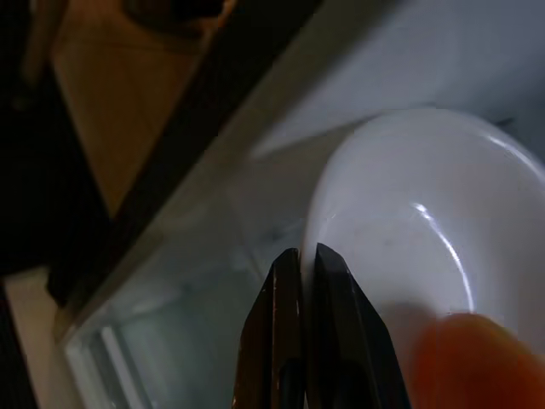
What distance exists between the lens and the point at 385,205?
0.480ft

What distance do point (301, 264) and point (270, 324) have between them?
0.021 meters

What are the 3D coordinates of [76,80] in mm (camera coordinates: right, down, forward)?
(-440, -269, 767)

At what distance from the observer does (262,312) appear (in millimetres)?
77

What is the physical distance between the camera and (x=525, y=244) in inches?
6.43

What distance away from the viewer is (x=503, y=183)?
0.158 metres

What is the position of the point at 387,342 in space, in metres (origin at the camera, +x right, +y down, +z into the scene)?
(0.024, 0.029, 0.071)

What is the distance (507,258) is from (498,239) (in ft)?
0.034

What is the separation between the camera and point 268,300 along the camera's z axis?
0.079 meters

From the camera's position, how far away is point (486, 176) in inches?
6.18

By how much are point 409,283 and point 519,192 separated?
6.7 cm

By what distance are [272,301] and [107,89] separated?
858 millimetres

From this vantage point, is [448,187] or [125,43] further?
[125,43]

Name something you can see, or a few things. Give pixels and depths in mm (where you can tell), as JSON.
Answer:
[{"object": "white bowl", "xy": [427, 213], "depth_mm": 163}, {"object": "orange-red fruit", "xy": [477, 359]}]

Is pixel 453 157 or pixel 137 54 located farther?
pixel 137 54

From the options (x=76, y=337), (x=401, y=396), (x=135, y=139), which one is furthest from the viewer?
(x=135, y=139)

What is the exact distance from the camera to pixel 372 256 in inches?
5.57

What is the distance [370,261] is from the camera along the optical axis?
0.461 ft
